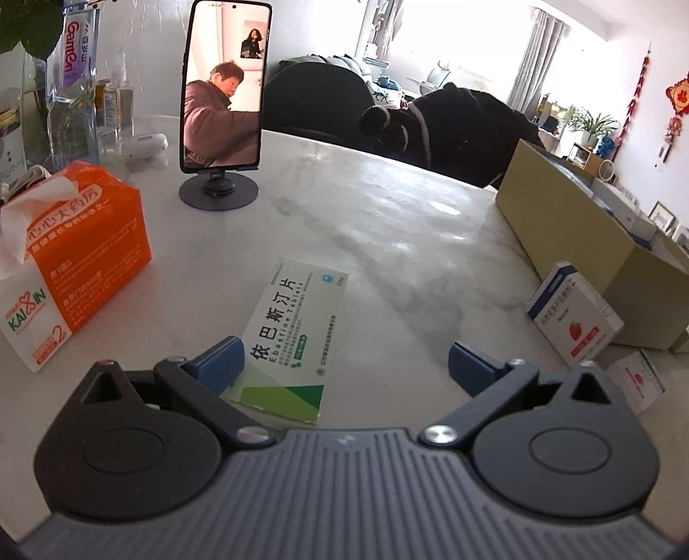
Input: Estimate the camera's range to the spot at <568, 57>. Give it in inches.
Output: approximately 114.1 inches
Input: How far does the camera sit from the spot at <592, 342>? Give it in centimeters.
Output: approximately 19.4 centimeters
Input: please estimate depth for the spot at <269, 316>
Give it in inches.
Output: approximately 6.6 inches
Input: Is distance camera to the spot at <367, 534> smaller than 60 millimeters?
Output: yep
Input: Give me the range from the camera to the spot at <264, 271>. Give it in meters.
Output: approximately 0.228 meters
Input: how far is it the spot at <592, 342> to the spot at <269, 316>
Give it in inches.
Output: approximately 9.4 inches
